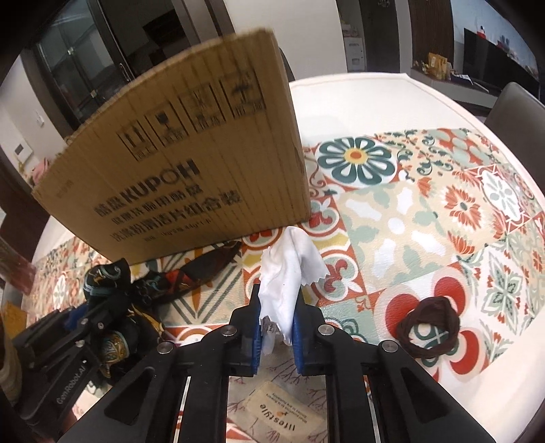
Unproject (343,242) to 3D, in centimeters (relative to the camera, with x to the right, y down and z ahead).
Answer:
(5.5, 0.6, 16.5)

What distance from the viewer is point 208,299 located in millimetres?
165

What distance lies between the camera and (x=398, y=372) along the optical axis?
49mm

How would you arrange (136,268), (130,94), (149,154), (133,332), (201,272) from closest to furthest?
(130,94) → (149,154) → (133,332) → (201,272) → (136,268)

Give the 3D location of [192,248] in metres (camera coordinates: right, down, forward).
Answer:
(-0.081, 0.014, 0.194)

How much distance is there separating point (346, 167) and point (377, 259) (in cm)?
10.9

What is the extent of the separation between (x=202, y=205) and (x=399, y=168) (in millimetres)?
202

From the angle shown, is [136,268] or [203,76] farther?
[136,268]

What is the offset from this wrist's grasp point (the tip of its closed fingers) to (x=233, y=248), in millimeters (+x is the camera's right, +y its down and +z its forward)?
(-38, -24, 53)

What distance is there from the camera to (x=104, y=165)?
9.5 centimetres

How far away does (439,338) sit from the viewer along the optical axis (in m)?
0.10

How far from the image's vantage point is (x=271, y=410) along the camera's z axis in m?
0.10

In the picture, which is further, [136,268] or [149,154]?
[136,268]

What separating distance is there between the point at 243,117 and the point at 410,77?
0.58 m

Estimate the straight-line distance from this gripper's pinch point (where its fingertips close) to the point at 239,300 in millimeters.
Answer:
44

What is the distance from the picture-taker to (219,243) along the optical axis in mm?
192

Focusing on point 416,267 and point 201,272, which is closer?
point 416,267

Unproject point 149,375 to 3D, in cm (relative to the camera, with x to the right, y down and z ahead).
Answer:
(-4.4, 4.8, 5.0)

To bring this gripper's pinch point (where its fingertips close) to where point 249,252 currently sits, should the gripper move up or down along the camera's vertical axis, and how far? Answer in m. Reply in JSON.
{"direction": "up", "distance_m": 0.021}

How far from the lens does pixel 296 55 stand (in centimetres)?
87.7

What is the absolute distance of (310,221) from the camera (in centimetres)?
18.3

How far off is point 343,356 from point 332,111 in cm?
33.4

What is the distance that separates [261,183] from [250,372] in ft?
0.36

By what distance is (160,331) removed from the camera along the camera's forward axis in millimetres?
144

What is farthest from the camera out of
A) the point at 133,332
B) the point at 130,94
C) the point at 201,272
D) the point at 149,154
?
the point at 201,272

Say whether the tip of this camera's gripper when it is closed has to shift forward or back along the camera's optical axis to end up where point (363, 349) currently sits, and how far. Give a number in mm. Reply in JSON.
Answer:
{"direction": "back", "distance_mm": 61}
